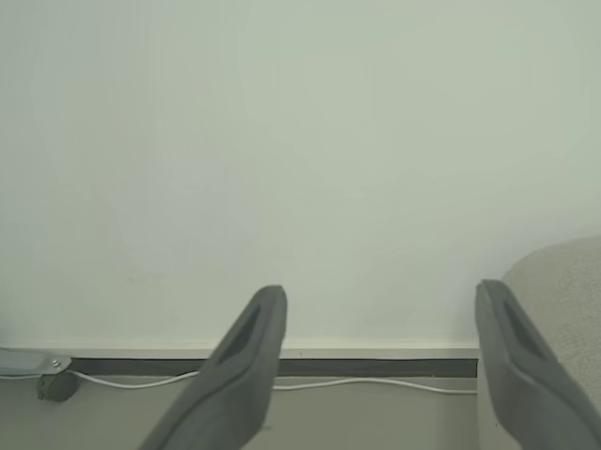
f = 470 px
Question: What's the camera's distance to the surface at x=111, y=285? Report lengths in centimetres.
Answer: ~85.9 centimetres

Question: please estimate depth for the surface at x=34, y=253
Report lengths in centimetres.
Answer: ~86.2 centimetres

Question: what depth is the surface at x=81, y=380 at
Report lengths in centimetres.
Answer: ~96.7 centimetres

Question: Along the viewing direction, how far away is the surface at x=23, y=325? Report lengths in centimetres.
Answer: ~97.1 centimetres

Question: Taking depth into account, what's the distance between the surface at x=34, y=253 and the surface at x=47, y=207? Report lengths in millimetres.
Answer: ~110 millimetres

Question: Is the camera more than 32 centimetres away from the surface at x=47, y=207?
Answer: Yes

